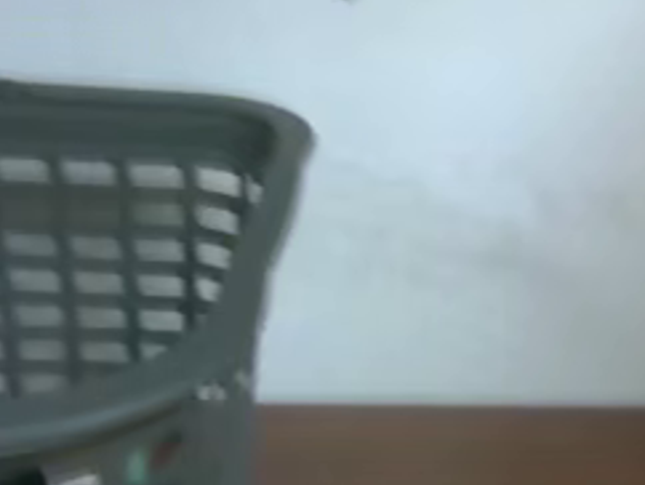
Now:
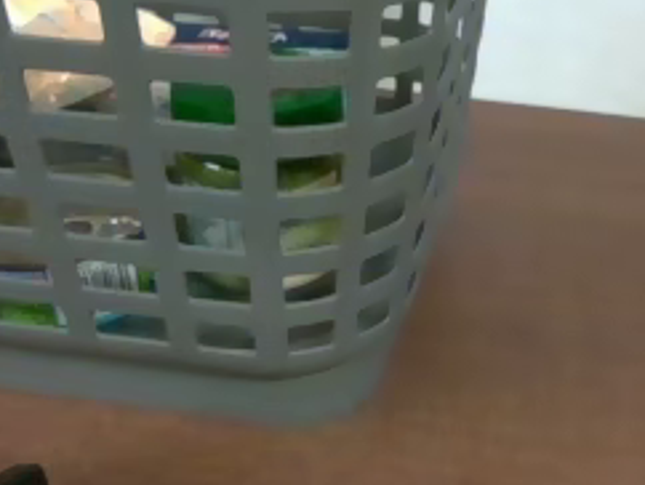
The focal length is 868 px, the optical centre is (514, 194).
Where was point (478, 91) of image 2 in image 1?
[266, 401]
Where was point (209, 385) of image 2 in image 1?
out of view
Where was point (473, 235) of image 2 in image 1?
out of view
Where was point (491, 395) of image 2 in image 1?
out of view
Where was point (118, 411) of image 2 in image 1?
out of view
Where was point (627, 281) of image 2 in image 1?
out of view
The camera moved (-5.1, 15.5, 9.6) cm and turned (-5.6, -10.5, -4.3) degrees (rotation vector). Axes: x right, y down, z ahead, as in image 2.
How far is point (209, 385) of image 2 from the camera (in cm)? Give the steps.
Same point in image 1: out of view, so can't triangulate
Estimated depth ≈ 32.6 cm
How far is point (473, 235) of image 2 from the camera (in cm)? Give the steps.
Same point in image 1: out of view, so can't triangulate
Estimated depth ≈ 46.6 cm
